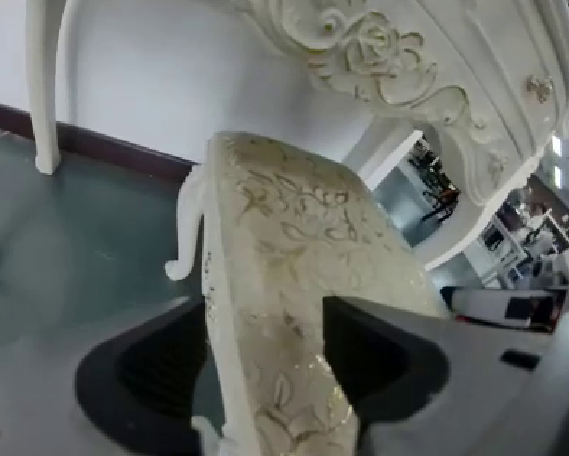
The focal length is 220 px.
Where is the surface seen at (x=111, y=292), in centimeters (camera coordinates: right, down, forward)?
(-36.7, 15.3, 39.5)

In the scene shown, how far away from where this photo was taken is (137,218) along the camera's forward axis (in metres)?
0.524

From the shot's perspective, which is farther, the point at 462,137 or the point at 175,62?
the point at 175,62

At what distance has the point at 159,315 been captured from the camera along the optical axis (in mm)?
67

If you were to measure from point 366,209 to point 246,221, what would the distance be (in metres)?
0.162

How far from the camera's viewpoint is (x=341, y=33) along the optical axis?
90 mm

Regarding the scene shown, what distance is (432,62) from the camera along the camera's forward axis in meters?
0.116

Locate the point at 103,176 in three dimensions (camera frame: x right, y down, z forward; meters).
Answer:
(-0.546, -0.136, 0.523)

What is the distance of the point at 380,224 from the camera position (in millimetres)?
252

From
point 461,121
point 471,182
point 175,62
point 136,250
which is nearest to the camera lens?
point 461,121

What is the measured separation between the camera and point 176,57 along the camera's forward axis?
0.371 metres

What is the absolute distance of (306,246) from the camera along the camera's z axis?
6.52 inches

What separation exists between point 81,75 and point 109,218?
388 millimetres

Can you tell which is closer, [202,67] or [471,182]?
[471,182]

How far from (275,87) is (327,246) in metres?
0.477

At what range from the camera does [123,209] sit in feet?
1.683

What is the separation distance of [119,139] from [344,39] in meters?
0.683

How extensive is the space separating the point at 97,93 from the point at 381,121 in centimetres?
80.9

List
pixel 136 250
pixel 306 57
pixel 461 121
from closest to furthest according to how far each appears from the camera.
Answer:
pixel 306 57 → pixel 461 121 → pixel 136 250

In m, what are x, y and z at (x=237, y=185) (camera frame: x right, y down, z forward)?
(-0.038, -0.034, 0.170)

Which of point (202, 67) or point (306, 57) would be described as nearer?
point (306, 57)

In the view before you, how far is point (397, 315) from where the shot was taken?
71 millimetres

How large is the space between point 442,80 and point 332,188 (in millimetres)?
152
